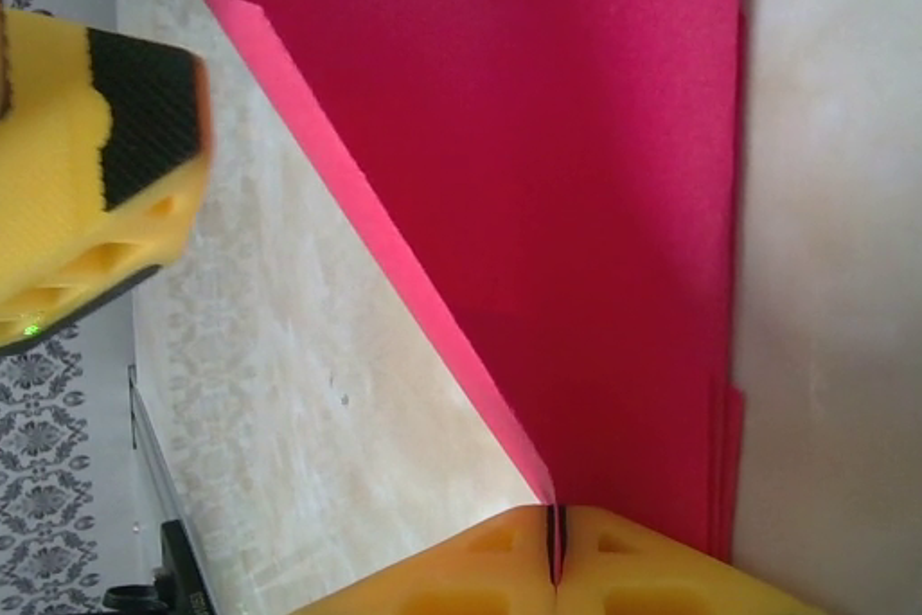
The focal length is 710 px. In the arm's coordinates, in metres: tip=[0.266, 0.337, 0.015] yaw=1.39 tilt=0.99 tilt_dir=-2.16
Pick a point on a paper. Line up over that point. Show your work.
Paper: at (556, 108)
Where the gripper would land: (604, 528)
Gap right in the picture ~ 0.005 m (measured in the arm's xy plane; from this camera angle, the point appears left of the landing spot)
Gap up in the picture ~ 0.056 m
Picture right, in the arm's axes = (cos(yaw), sin(yaw)) = (cos(1.39), sin(1.39)) = (0.180, 0.984)
Picture up, in the arm's axes = (-sin(yaw), cos(yaw)) = (-0.984, 0.180)
Move = gap right * picture right + gap up * picture up = 0.005 * (0.180, 0.984) + 0.056 * (-0.984, 0.180) = (-0.054, 0.015) m
New position = tip + move = (0.266, 0.337) + (-0.054, 0.015) = (0.212, 0.352) m
Distance to move = sqrt((-0.054)**2 + 0.015**2) = 0.056 m
Lined up before moving (within 0.02 m)? 0.056 >= 0.02, so no
